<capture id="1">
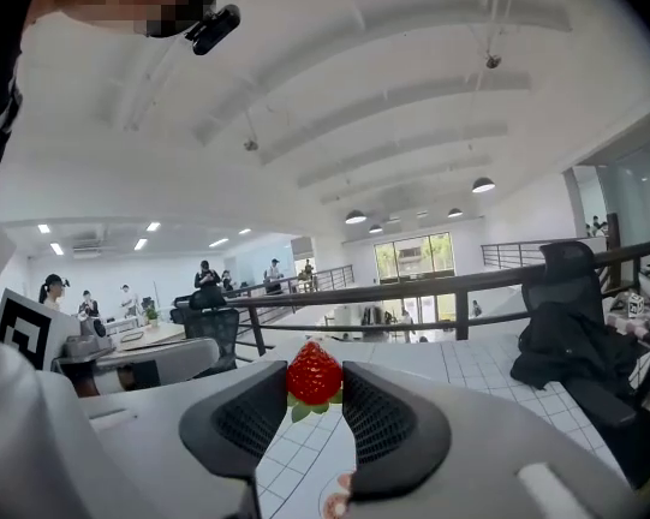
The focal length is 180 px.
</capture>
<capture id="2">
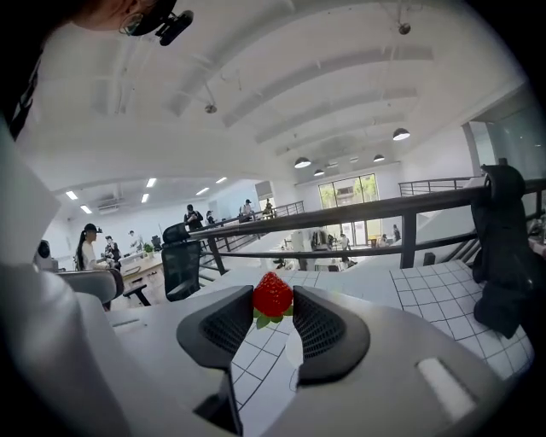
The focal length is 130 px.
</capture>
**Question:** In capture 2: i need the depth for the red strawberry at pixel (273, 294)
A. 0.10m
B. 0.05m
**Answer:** A

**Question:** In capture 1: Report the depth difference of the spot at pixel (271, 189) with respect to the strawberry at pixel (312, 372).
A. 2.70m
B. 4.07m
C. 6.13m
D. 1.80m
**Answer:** B

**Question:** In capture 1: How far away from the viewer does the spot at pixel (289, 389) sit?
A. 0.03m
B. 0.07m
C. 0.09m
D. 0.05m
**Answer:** C

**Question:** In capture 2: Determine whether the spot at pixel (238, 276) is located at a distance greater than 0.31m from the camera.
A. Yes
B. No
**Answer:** A

